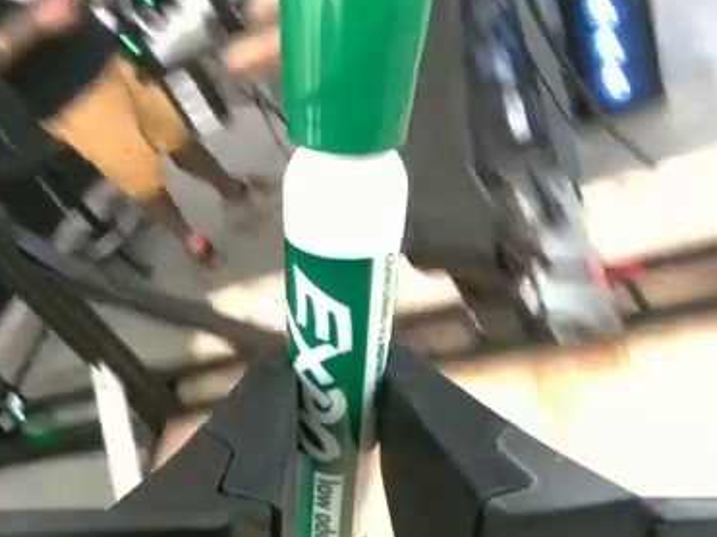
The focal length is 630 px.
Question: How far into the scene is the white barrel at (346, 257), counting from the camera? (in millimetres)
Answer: Approx. 80 mm

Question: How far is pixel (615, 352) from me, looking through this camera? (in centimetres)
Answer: Approx. 51.5 cm

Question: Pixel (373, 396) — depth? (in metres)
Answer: Approx. 0.093 m

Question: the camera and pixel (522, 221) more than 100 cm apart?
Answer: No

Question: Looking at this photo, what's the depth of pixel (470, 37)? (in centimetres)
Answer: Approx. 44.2 cm

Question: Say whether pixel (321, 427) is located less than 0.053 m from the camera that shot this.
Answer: No

